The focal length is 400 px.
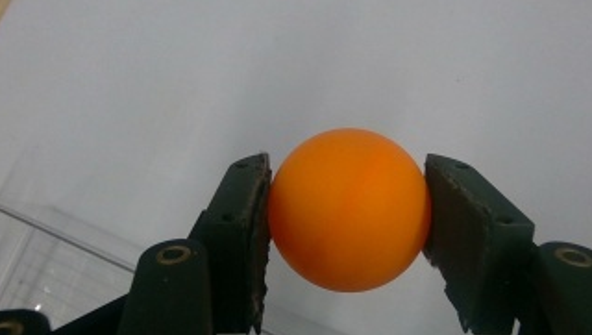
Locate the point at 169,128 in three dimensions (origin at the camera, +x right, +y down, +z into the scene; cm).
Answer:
(-8.9, -2.8, 28.8)

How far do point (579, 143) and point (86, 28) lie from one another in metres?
0.362

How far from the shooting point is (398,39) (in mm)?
264

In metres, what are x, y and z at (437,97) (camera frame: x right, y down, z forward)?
(0.089, -0.044, 0.249)

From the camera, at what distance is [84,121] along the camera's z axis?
30.6cm

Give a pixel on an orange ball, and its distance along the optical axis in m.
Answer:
(350, 211), 0.076 m

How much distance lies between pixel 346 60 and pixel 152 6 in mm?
164

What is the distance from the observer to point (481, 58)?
24.8 cm

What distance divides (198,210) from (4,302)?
0.151m

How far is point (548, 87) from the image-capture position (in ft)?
0.769

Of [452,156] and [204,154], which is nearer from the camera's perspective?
[452,156]

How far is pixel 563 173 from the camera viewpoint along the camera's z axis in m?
0.222

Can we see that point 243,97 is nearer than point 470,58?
No

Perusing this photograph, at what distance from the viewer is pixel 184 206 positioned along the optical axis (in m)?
0.271

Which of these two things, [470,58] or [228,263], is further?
[470,58]

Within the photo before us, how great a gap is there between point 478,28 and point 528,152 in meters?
0.086

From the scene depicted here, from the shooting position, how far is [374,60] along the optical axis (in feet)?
0.867

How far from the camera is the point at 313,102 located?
10.52 inches
